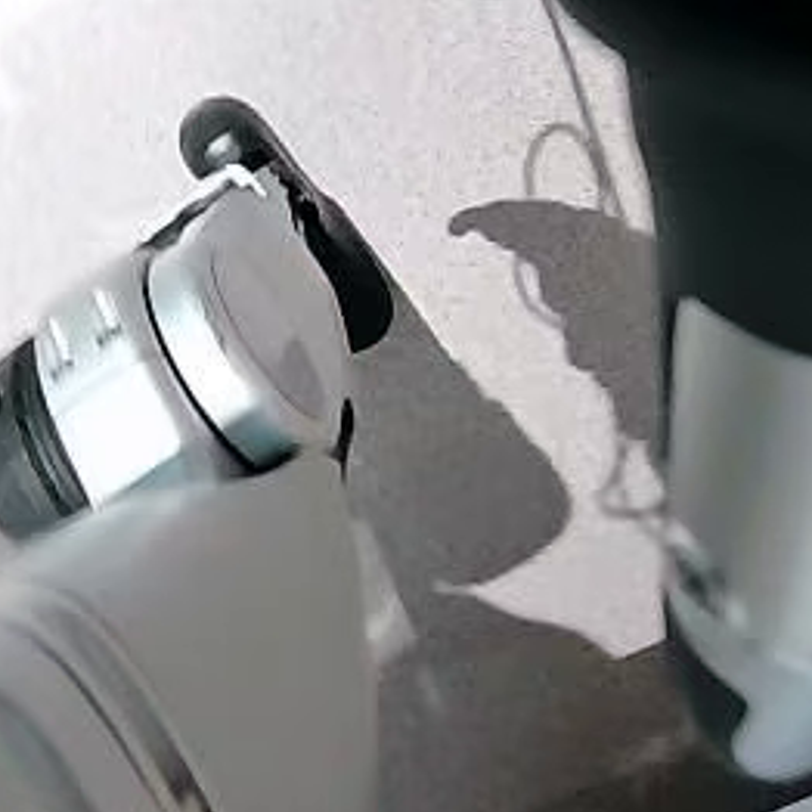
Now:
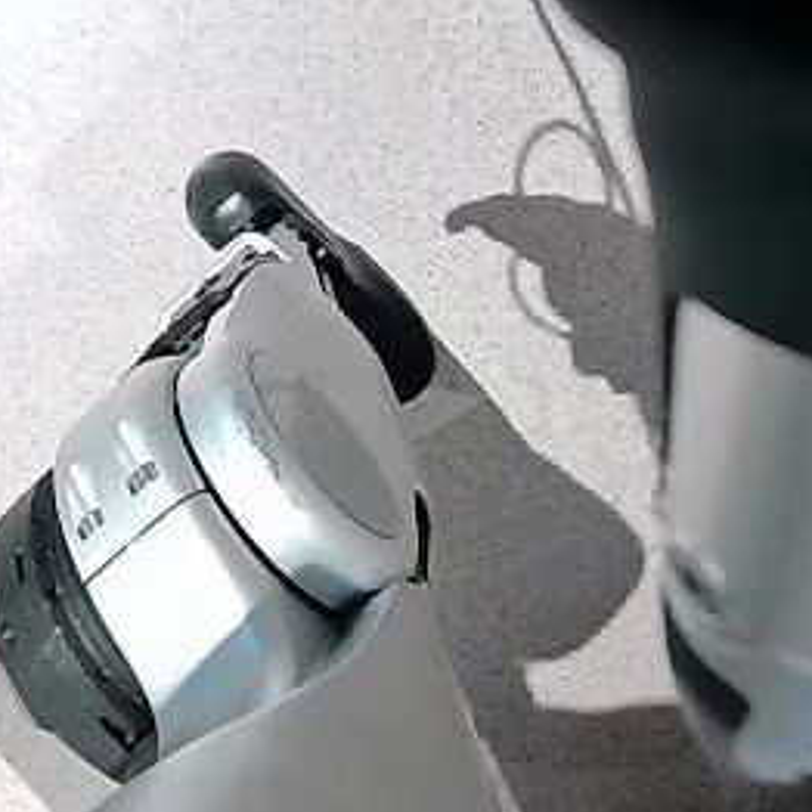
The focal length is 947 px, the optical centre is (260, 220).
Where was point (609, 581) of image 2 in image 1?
[544, 526]
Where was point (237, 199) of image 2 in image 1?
[222, 148]
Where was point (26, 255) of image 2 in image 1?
[22, 190]
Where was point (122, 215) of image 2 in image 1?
[114, 157]
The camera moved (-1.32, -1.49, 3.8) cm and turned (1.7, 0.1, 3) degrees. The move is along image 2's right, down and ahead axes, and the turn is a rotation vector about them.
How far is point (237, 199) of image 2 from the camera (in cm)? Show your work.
Same point in image 1: (222, 148)
Lens distortion: small
With the camera's turn undone = (222, 148) rotated by (-1.7, -0.1, -3) degrees = (217, 178)
Parallax in y = 178 - 199 = -21 px
Pixels from centre = 178 - 220 = -42 px
Depth = (focal length * move down - pixels from centre * move ahead) / parallax = (947 * (-1.49) - (-42) * 3.8) / (-21) = (-1411.03 - (-159.6)) / (-21) = -1251.43 / (-21) = 59.6 cm
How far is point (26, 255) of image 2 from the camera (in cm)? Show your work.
Same point in image 1: (22, 190)
Lens distortion: small
With the camera's turn undone = (22, 190) rotated by (-1.7, -0.1, -3) degrees = (20, 231)
Parallax in y = 231 - 255 = -24 px
Pixels from centre = 231 - 220 = 11 px
Depth = (focal length * move down - pixels from centre * move ahead) / parallax = (947 * (-1.49) - 11 * 3.8) / (-24) = (-1411.03 - 41.8) / (-24) = -1452.83 / (-24) = 60.5 cm
